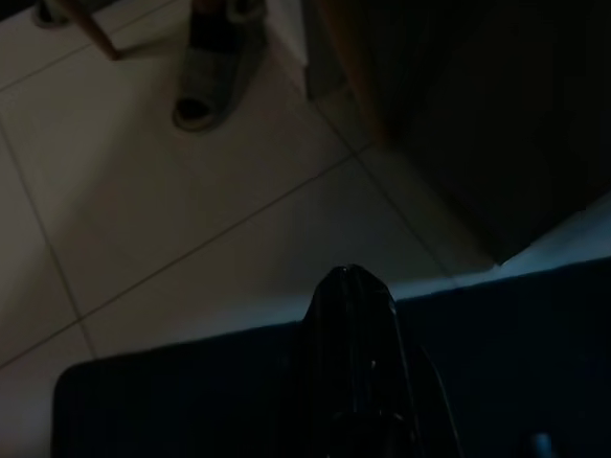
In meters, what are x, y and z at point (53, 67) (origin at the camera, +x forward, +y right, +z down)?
(0.914, -0.538, -0.346)

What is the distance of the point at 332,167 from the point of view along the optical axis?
81.0cm

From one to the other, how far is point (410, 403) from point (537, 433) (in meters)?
0.671

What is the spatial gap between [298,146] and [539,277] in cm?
48.4

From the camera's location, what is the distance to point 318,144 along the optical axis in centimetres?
82.7

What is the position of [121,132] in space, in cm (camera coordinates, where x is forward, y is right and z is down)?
(85.9, -36.9, -19.5)

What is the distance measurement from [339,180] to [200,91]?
318 millimetres

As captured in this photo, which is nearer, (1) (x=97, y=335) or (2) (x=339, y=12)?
(2) (x=339, y=12)

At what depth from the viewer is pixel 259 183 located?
810mm

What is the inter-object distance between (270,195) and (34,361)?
0.492m

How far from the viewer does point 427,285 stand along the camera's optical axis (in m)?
0.706

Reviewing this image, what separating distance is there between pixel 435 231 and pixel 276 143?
1.131 feet

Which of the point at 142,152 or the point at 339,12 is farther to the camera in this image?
the point at 142,152

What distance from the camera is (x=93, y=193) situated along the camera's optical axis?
82.5 centimetres

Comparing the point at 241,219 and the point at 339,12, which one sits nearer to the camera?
the point at 339,12

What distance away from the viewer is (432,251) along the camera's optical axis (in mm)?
730

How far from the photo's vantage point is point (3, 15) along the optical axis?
964 mm

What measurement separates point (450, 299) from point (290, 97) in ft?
1.629

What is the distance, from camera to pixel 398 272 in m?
0.723

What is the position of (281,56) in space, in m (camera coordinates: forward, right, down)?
(0.854, -0.047, -0.346)

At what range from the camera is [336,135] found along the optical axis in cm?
83.0
